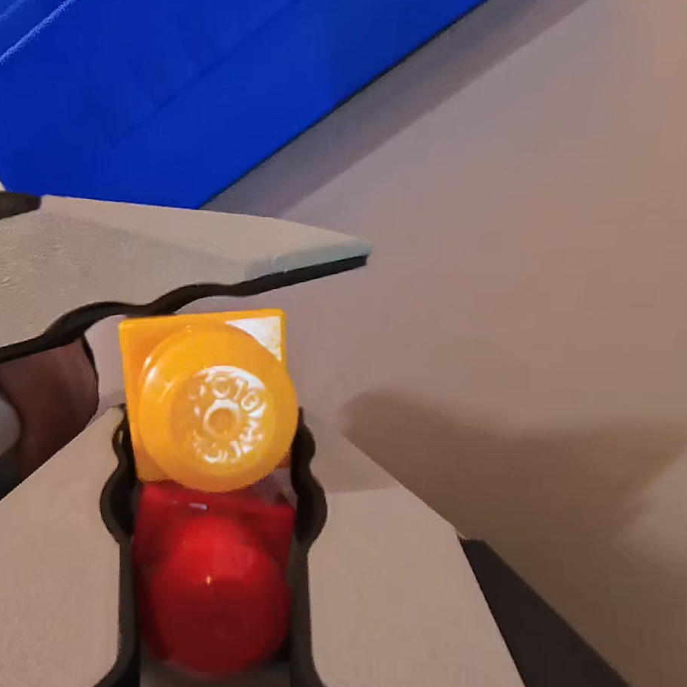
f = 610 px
Question: Tell me how far into the scene the yellow block seen at [213, 413] sits, measured from the camera. In centimeters, please. No need to be exact.
Answer: approx. 9 cm

Question: For the spot at [528, 87] and the red block seen at [213, 594], how much farther from the camera is the first? In centimeters, please. No need to be exact.
Answer: approx. 18 cm

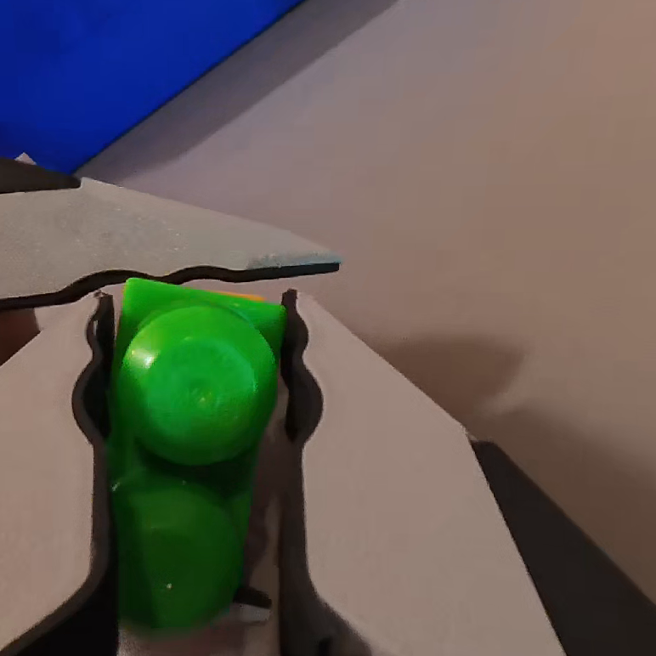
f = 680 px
Question: Tell me how far into the scene the spot at [252, 104] sits, measured from the camera. In centimeters, please. No need to be exact.
Answer: approx. 31 cm

Question: For the spot at [542, 292] and the spot at [520, 605], how much farther from the camera is the first? In centimeters, please. No need to be exact.
Answer: approx. 13 cm

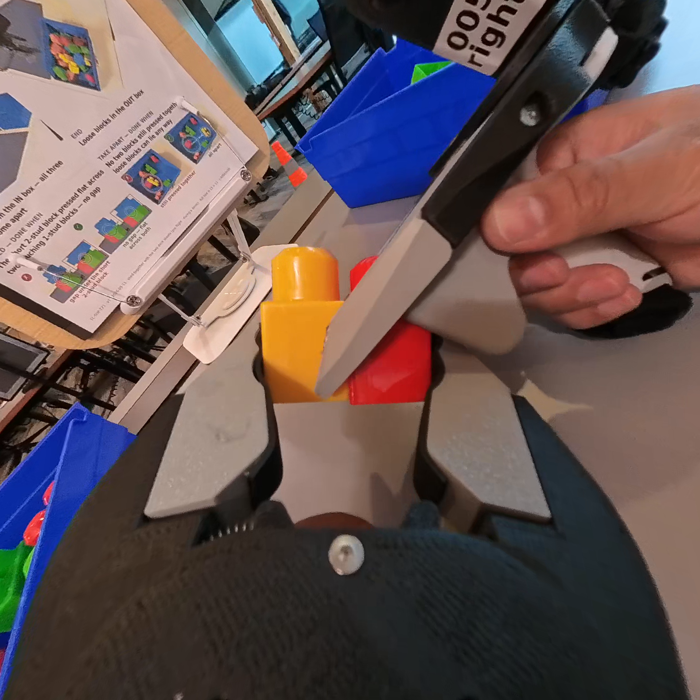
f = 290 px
Question: Tell me how far into the scene the spot at [689, 521] sits, measured from the camera. In centimeters, please. No need to be exact.
Answer: approx. 11 cm

Question: For the spot at [27, 271] and the red block seen at [394, 367], how much farther from the camera is the first? In centimeters, please. No need to be exact.
Answer: approx. 16 cm

